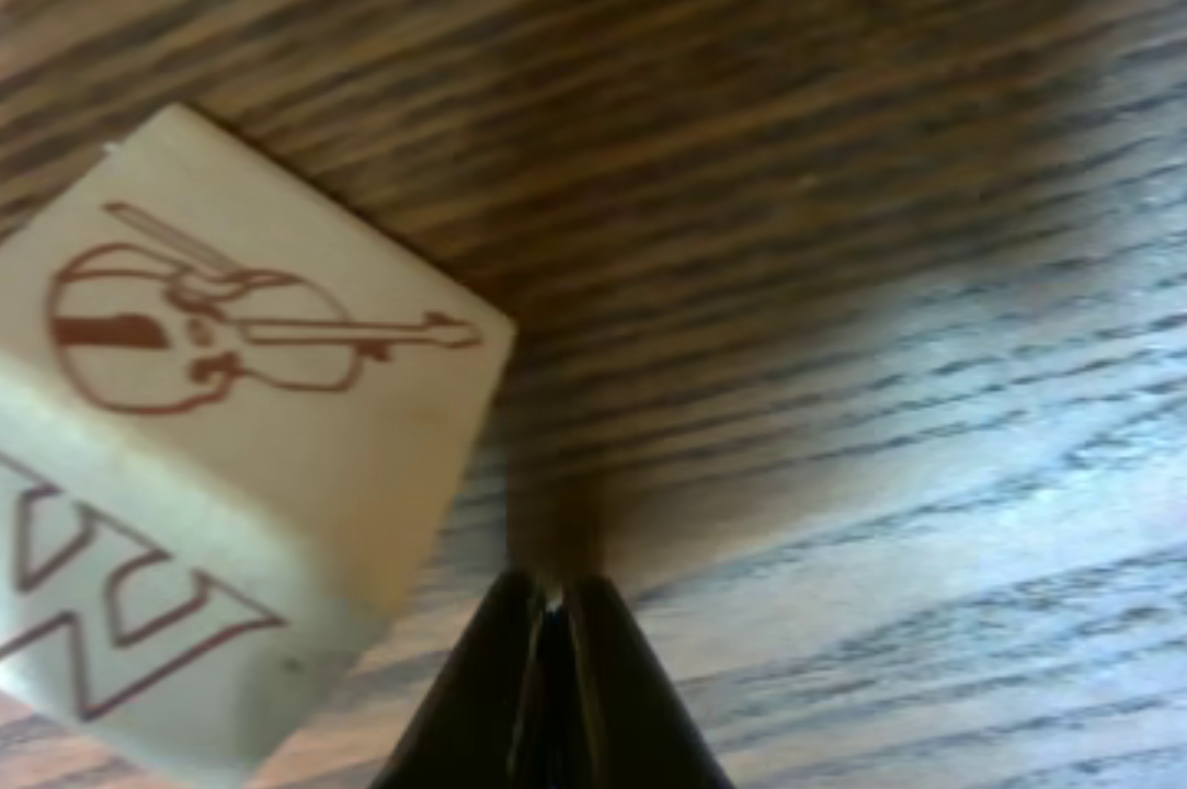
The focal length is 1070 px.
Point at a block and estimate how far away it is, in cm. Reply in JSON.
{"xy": [182, 412], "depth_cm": 5.9}
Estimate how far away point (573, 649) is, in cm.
7.7
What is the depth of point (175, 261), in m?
0.066
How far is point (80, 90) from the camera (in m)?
0.081
